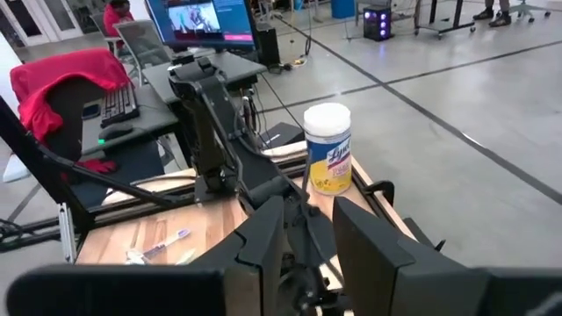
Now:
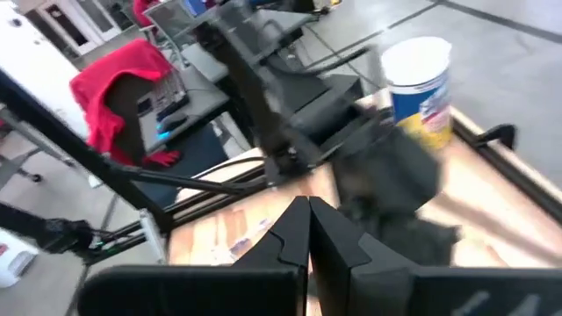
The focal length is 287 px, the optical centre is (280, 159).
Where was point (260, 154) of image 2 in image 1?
[194, 173]
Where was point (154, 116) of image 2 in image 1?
[98, 121]
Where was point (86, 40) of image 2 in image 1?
[38, 33]
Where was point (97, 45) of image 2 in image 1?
[49, 40]
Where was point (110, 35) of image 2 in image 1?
[68, 35]
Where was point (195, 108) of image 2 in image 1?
[143, 122]
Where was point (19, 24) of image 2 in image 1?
out of view
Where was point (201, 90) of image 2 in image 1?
[153, 108]
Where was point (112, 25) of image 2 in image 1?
[74, 27]
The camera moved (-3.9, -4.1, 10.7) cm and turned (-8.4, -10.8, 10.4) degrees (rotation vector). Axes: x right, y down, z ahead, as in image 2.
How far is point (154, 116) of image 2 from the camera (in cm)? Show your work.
Match in image 1: (98, 121)
Lens distortion: small
Without the rotation = (98, 121) rotated by (8.4, 10.8, -10.4) degrees = (156, 110)
Shift in y = 110 − 116 = -6 px, too small to triangulate
Depth by eye ≈ 118.0 cm
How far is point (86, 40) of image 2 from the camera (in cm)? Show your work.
Match in image 1: (38, 33)
Lens distortion: small
Without the rotation = (38, 33) rotated by (8.4, 10.8, -10.4) degrees = (88, 40)
Shift in x = 88 − 86 = 2 px, too small to triangulate
Depth by eye ≈ 445.9 cm
